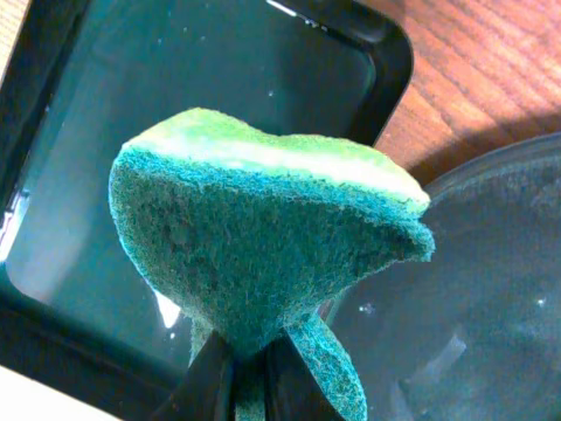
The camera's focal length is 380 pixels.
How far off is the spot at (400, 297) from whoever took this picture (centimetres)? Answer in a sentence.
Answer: Measured from the camera, the spot at (400, 297) is 26.3 cm away.
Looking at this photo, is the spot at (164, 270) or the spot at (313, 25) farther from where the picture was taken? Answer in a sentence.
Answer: In terms of distance to the camera, between the spot at (164, 270) and the spot at (313, 25) the larger belongs to the spot at (313, 25).
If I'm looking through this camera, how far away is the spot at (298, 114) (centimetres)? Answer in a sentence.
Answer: By my estimate, the spot at (298, 114) is 23.7 cm from the camera.
